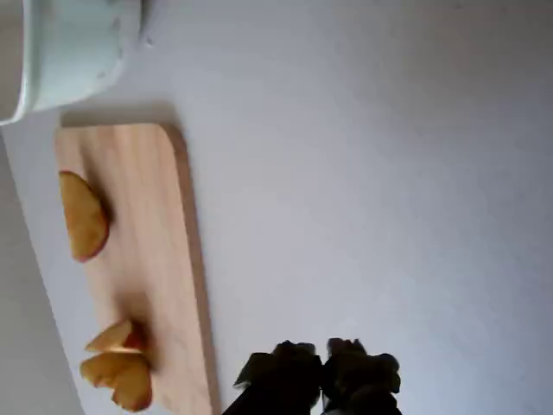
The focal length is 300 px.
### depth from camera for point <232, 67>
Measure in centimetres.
~13.0cm

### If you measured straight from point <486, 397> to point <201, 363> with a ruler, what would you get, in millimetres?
~162mm

